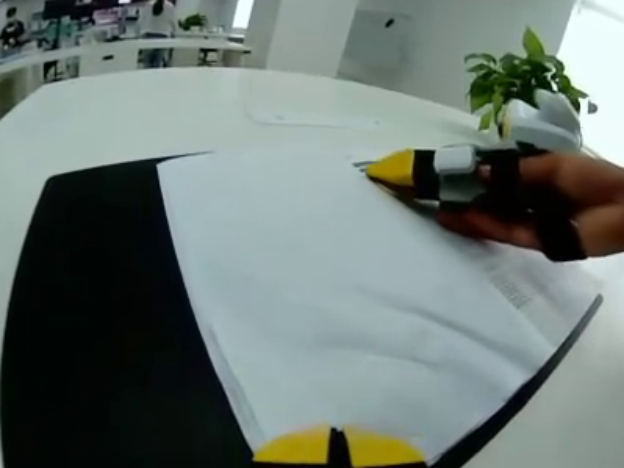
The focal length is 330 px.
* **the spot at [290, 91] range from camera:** 27 in
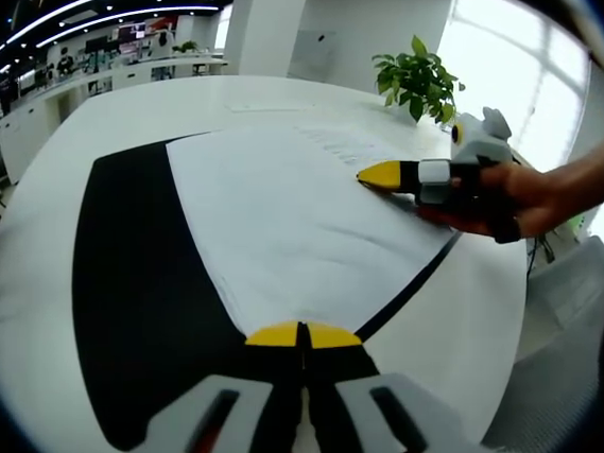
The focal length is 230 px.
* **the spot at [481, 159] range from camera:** 6 in
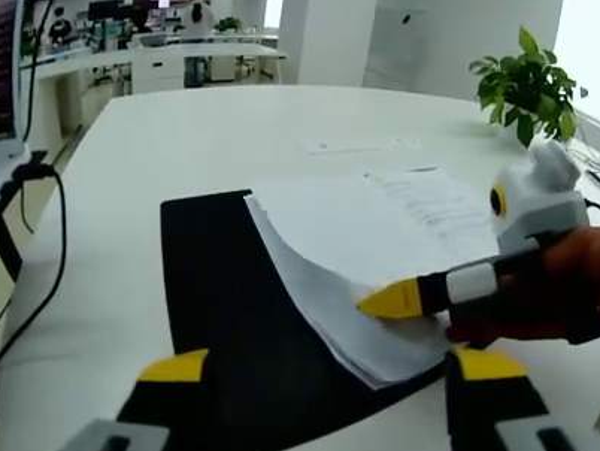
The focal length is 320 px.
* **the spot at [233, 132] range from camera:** 24 in
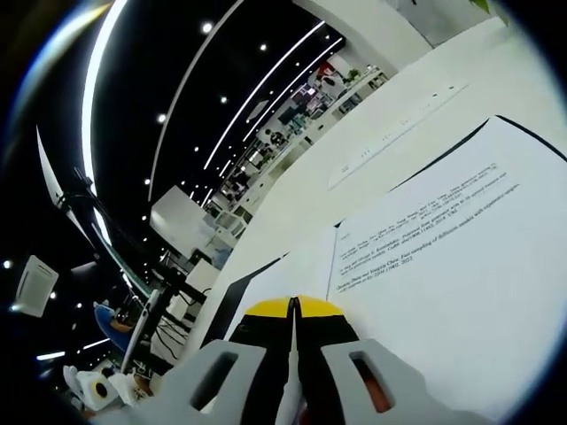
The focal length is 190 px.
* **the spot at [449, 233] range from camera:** 3 in
